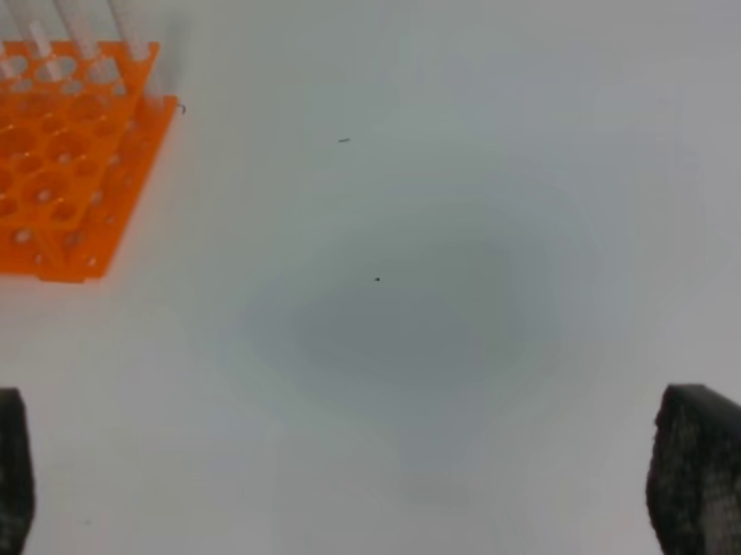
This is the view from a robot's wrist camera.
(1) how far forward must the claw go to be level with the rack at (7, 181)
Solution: 362 mm ahead.
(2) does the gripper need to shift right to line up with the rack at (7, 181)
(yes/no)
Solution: No.
